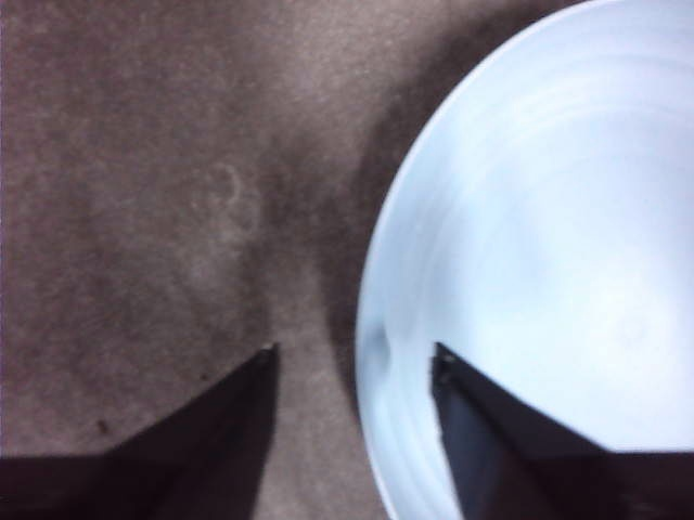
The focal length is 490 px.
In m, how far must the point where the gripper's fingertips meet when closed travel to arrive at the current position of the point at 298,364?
0.022

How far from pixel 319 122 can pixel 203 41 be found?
3.9 centimetres

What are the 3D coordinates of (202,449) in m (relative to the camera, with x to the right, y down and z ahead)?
(-0.025, 0.031, 0.082)

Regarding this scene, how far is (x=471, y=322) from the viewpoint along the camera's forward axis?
0.501 feet

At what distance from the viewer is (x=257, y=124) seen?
0.143 meters

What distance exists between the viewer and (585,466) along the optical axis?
0.061 meters

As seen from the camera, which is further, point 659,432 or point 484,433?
point 659,432

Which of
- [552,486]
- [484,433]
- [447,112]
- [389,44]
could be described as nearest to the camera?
[552,486]

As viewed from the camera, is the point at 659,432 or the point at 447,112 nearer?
the point at 447,112

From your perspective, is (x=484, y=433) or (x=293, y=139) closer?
(x=484, y=433)

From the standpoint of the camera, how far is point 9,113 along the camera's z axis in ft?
0.428

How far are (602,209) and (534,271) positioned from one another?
1.22 inches

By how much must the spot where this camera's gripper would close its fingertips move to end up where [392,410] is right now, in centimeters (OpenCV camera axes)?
(1.1, 1.6, 0.9)

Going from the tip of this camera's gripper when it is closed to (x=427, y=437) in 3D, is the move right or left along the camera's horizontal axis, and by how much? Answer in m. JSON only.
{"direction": "right", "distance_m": 0.022}

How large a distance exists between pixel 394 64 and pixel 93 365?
0.404ft

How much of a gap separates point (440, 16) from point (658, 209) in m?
0.095

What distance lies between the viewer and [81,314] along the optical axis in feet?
0.443

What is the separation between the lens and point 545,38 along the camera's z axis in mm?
137

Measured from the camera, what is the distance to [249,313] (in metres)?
0.144

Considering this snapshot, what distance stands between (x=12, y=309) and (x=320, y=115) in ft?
0.327

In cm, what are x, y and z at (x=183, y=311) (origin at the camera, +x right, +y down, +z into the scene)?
(-4.9, 1.4, 14.0)

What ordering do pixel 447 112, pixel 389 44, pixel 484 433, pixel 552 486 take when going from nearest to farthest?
pixel 552 486
pixel 484 433
pixel 447 112
pixel 389 44

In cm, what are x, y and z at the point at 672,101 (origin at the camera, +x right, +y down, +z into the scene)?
(10.3, -5.2, 16.0)

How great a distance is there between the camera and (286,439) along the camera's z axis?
14.7cm

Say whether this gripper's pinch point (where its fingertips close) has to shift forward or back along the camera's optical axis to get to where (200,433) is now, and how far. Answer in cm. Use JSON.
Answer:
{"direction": "back", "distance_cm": 4.7}

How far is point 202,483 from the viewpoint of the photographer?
82 millimetres

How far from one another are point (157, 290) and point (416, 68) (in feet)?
0.334
